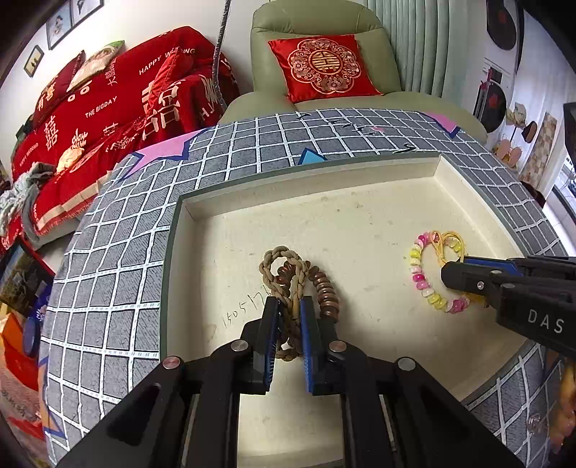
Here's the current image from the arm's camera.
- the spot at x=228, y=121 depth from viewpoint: 52.4 cm
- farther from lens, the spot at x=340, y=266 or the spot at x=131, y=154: The spot at x=131, y=154
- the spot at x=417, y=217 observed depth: 18.4 cm
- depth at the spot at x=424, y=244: 16.2 cm
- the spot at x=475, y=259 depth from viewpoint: 12.5 cm
